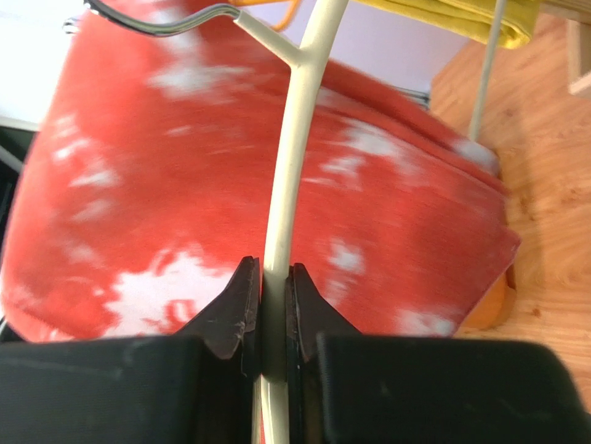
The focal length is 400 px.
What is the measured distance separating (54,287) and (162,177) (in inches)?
3.35

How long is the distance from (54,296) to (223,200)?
0.355 ft

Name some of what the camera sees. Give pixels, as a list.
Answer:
- hanger (300, 139)

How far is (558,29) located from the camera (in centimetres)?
63.3

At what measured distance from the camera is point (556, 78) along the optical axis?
0.623 m

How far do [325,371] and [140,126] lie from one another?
0.200 metres

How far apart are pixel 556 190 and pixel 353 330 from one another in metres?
0.628

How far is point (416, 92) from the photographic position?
1.103 m

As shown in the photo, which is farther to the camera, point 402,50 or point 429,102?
point 429,102

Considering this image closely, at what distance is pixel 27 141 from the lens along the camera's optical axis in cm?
219.1

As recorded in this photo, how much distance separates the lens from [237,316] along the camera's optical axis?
0.088 m

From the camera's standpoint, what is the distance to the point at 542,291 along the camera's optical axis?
0.583m

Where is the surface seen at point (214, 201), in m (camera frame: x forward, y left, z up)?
(0.211, 0.044, 0.011)

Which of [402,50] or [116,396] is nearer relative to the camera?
[116,396]

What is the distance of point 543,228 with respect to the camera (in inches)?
23.59

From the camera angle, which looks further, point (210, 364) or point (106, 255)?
point (106, 255)

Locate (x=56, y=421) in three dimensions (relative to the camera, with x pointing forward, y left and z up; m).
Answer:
(0.029, 0.018, -0.015)

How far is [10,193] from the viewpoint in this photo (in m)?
2.599
